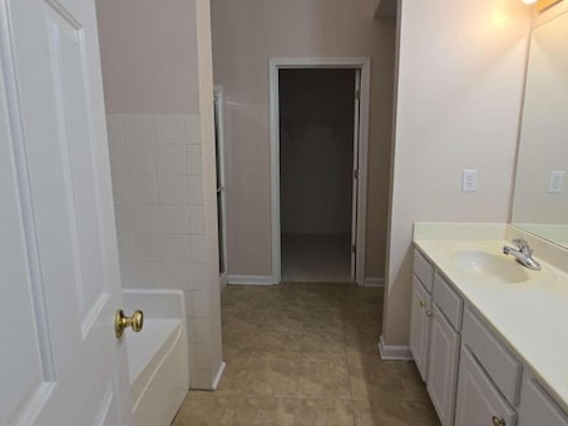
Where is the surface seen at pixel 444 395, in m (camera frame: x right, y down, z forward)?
(0.74, 0.83, 1.52)

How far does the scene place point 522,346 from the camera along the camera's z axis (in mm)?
956

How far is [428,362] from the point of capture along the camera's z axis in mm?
1742

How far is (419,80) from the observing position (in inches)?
70.7

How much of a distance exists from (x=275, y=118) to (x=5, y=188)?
2.67 m

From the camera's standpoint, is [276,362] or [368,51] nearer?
[276,362]

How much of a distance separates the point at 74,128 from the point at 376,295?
2856 millimetres

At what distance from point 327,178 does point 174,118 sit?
3.33 metres

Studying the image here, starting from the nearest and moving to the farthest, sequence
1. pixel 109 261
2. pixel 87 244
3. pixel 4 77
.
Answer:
1. pixel 4 77
2. pixel 87 244
3. pixel 109 261

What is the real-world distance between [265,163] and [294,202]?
6.31 feet

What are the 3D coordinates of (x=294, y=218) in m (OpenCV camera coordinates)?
(0.17, 0.07, 4.98)

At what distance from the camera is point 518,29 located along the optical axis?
1683mm

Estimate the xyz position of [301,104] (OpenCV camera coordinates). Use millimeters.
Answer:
(264, -1551, 4573)

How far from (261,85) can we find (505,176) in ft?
6.77

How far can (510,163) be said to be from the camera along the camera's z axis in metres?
1.83

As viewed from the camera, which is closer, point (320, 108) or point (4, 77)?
point (4, 77)

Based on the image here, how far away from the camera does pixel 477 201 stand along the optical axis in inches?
74.7

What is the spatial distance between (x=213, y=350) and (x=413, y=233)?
1372 mm

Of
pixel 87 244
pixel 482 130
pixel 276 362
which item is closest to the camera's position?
pixel 87 244

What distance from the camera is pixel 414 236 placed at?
1.97 meters

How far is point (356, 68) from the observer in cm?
284

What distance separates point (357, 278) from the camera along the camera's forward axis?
325 centimetres

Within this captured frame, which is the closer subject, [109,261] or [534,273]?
[109,261]
